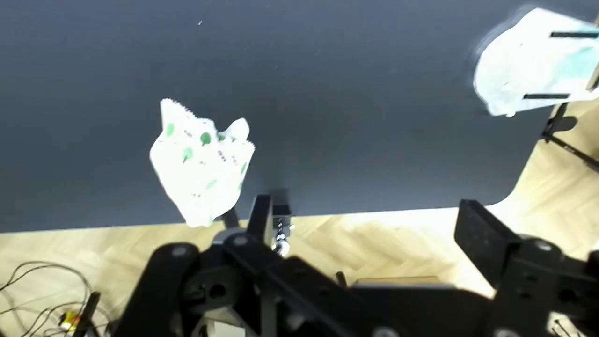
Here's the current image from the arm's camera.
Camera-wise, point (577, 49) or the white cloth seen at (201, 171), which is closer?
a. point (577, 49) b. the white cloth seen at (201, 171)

b

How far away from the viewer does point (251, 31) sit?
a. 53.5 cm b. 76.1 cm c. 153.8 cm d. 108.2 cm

a

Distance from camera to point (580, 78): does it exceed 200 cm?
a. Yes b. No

b

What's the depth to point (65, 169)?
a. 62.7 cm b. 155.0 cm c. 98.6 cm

a

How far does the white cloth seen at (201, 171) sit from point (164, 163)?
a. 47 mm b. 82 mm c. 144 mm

a

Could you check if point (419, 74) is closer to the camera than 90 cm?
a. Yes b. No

a

